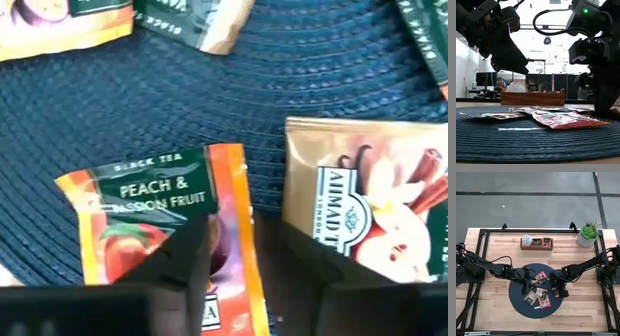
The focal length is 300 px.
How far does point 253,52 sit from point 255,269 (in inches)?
2.39

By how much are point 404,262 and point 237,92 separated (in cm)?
6.4

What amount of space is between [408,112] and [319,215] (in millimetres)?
36

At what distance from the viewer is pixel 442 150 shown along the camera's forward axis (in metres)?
0.081

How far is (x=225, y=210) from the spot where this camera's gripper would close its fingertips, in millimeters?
26

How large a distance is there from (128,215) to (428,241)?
8.2 centimetres

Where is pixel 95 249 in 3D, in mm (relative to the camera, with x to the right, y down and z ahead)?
(-38, 24, 87)

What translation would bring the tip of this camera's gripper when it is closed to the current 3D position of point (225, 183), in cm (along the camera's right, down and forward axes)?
(-0.4, -1.4, -2.5)

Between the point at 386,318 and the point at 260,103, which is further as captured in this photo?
the point at 260,103

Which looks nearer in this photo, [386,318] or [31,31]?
[386,318]

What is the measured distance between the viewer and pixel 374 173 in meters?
0.082

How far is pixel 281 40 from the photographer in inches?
3.15

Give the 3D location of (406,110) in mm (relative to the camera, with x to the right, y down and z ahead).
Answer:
(48, -15, 82)

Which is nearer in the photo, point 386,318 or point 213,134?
point 386,318

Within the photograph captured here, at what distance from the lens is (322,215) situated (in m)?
0.082

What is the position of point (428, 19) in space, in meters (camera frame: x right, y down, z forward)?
(0.052, -0.038, 0.079)

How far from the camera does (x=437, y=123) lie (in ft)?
0.268

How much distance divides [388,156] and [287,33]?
0.042 meters

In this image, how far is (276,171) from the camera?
8.4 cm

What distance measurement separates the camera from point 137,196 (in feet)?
0.276

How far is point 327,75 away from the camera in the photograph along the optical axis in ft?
0.267

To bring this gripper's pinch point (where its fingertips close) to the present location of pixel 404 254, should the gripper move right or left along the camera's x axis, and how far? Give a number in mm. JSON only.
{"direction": "right", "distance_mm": 44}

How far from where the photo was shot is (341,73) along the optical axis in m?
0.081
